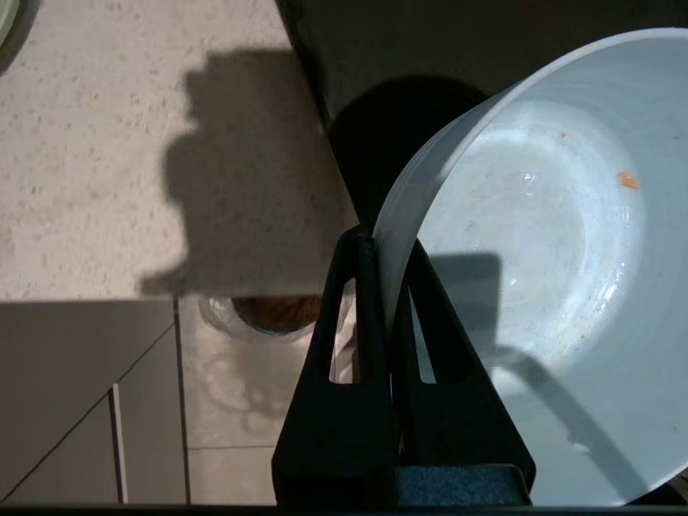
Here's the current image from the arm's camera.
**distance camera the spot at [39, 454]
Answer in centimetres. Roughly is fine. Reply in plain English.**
In camera coordinates, the spot at [39, 454] has a depth of 48 centimetres.

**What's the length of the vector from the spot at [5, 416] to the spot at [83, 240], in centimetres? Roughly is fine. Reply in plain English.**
The spot at [5, 416] and the spot at [83, 240] sit about 29 centimetres from each other.

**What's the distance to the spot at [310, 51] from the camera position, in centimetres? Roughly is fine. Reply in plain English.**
Measured from the camera, the spot at [310, 51] is 25 centimetres away.

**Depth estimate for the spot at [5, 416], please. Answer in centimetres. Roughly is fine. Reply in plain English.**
From the viewpoint of this photo, the spot at [5, 416] is 43 centimetres away.

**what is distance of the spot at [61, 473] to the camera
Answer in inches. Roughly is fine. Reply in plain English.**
Seen from the camera, the spot at [61, 473] lies at a depth of 21 inches.

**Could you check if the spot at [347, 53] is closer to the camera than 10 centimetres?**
No.

